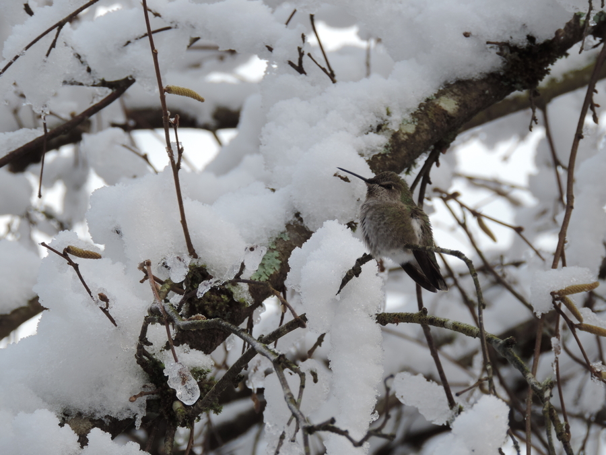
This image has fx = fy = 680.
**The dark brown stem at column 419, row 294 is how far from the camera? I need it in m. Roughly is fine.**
Approximately 0.48m.

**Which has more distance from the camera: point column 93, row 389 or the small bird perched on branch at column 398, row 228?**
I think the small bird perched on branch at column 398, row 228.

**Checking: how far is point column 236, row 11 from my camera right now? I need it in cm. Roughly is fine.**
46cm.

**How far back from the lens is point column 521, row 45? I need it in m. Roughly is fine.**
The depth is 0.47m.

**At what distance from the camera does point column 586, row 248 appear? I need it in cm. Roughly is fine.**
That's 49cm.

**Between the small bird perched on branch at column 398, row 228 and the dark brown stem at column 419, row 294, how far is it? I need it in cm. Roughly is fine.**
7cm

